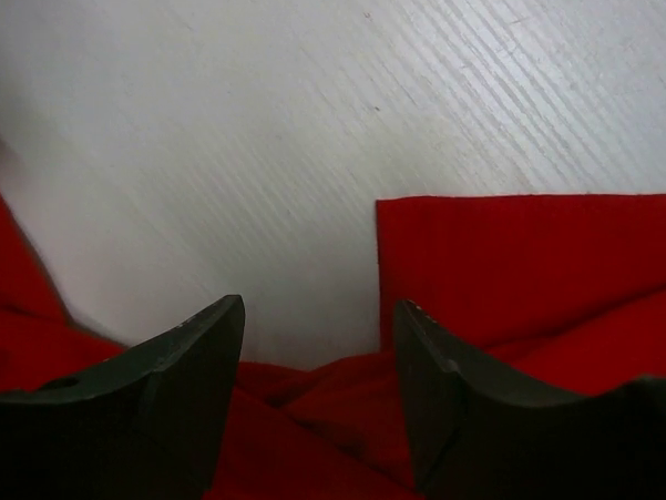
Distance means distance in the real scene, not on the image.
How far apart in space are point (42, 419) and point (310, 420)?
0.441ft

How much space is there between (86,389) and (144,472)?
1.8cm

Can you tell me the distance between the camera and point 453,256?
6.15 inches

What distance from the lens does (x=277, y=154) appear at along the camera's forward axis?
6.28 inches

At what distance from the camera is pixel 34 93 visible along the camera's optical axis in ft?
0.549

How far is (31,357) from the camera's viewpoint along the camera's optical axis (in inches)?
7.28

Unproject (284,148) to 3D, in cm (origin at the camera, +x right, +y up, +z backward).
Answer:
(-1.8, 3.7, -15.9)

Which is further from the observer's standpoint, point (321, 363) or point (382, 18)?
point (321, 363)

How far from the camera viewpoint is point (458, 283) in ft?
0.517

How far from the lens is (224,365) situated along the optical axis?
127 mm

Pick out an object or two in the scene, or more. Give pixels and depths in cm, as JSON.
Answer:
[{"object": "red t-shirt", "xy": [511, 256], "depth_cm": 15.4}]

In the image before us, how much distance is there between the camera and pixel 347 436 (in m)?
0.170

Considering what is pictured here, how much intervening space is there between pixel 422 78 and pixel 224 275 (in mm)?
103

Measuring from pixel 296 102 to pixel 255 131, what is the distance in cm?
1.8

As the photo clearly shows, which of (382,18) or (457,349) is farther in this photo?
(382,18)

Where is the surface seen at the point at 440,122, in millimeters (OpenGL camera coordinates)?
(37, 44, -150)

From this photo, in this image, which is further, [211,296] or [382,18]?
[211,296]

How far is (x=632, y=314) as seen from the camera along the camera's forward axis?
14.8 cm
